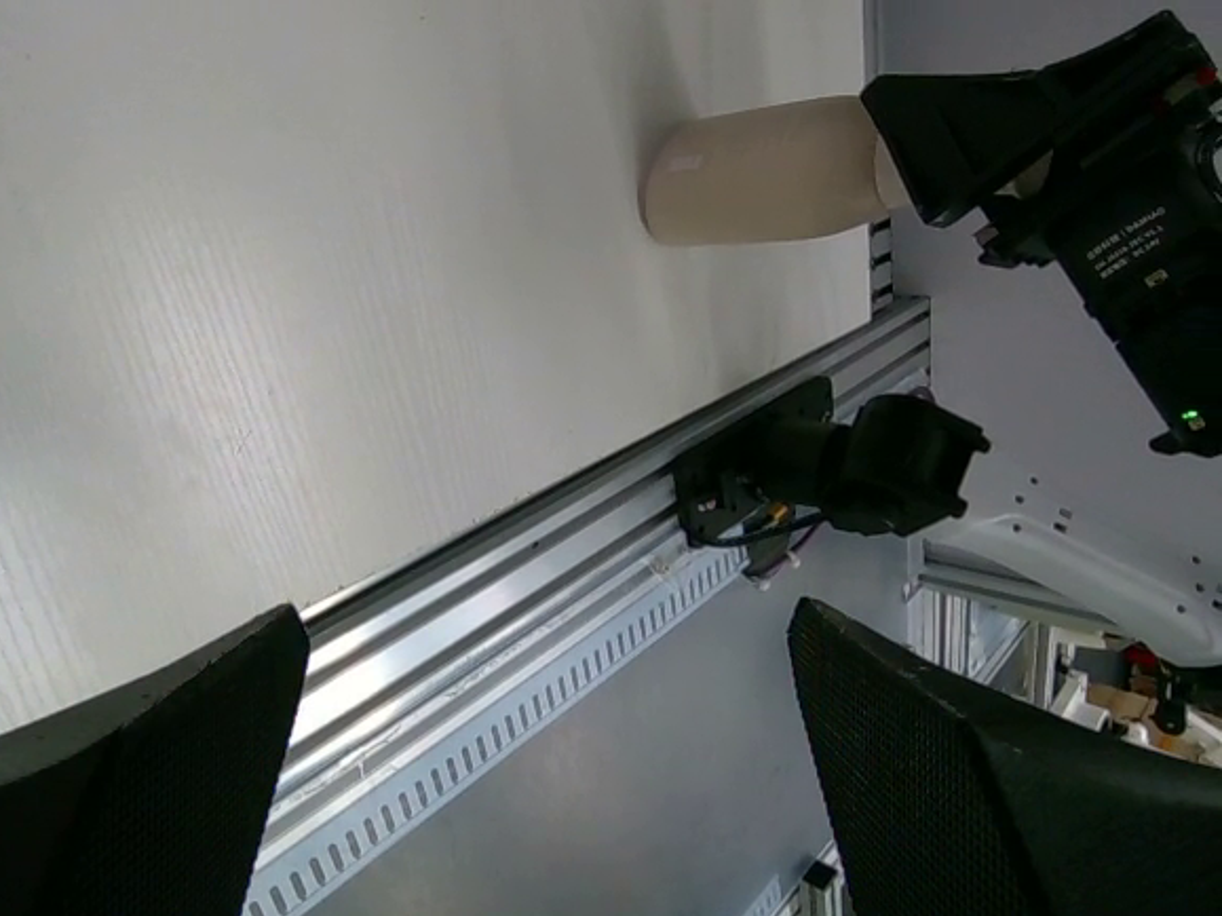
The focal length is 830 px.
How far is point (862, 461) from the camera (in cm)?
52.2
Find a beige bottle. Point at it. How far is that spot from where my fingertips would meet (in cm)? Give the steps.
Where the fingertips would meet: at (543, 611), depth ≈ 14.9 cm
Beige bottle: at (803, 169), depth ≈ 43.4 cm
Forward = object depth − fingertip depth = 43.4 − 14.9 = 28.5 cm
Right of the fingertips ≈ 13.4 cm
Down from the fingertips ≈ -19.9 cm
Straight-line distance = √(forward² + right² + down²) = √(28.5² + 13.4² + (-19.9)²) = 37.3 cm
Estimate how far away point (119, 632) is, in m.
0.33
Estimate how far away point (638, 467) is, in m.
0.54
